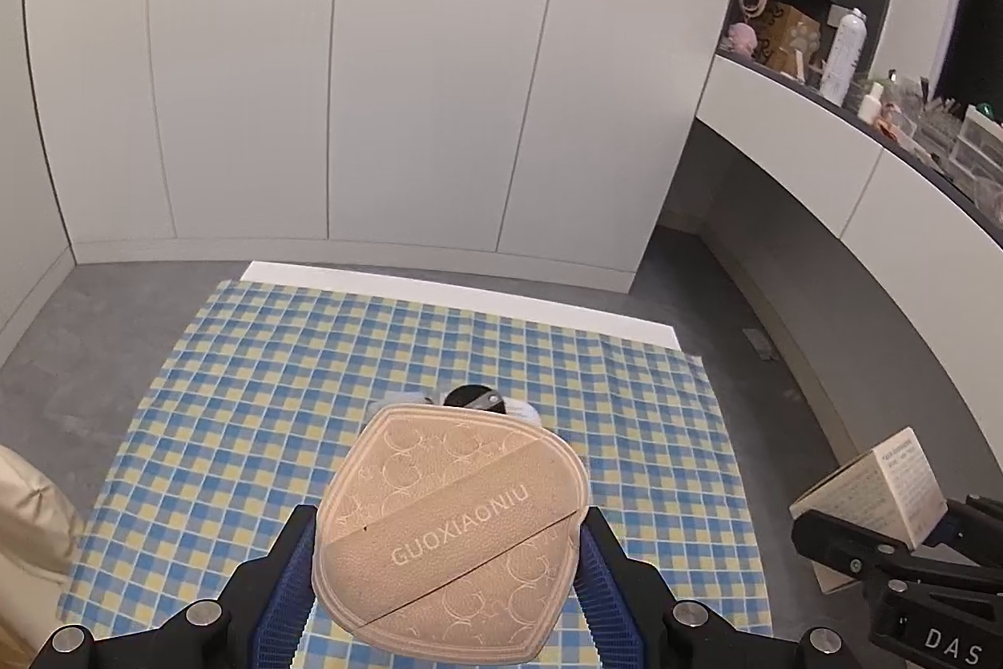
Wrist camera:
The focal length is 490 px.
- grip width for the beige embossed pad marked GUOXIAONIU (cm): 5.9
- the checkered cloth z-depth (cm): 41.8
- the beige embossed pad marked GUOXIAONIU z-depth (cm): 10.6
